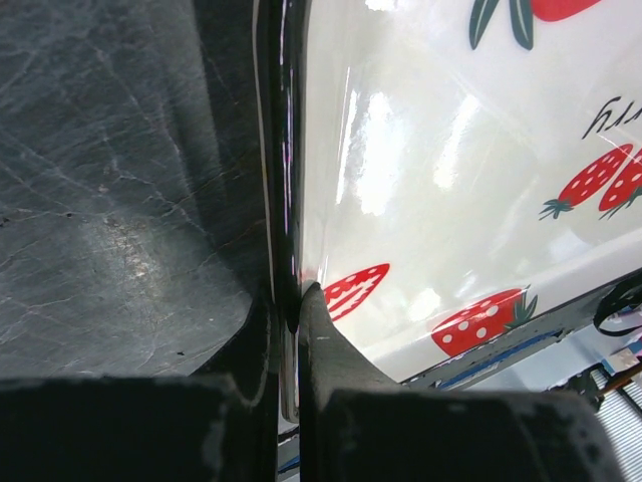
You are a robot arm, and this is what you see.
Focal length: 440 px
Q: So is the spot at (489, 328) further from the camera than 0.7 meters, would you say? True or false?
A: False
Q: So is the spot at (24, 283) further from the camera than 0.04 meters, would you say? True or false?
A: True
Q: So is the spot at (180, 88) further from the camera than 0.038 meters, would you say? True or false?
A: True
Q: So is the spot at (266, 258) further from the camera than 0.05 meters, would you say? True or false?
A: True
